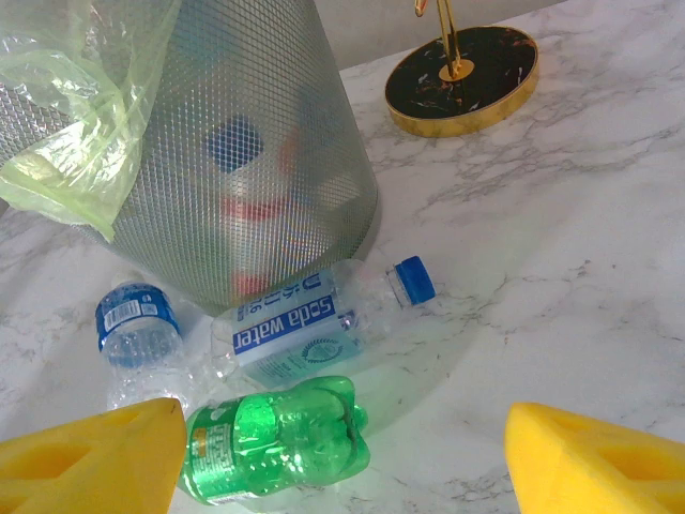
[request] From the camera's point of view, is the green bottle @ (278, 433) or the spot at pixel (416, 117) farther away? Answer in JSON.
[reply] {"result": "spot at pixel (416, 117)"}
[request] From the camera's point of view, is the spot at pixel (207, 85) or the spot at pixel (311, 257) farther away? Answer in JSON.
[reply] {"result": "spot at pixel (311, 257)"}
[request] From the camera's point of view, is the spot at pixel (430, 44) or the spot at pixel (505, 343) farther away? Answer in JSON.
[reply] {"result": "spot at pixel (430, 44)"}
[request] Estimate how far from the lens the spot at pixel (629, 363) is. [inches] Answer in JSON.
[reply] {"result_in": 9.6}
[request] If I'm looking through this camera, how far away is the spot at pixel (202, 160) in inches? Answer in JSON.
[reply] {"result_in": 8.6}
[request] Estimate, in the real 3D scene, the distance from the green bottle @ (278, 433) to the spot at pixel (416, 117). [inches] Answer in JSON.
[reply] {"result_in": 12.4}
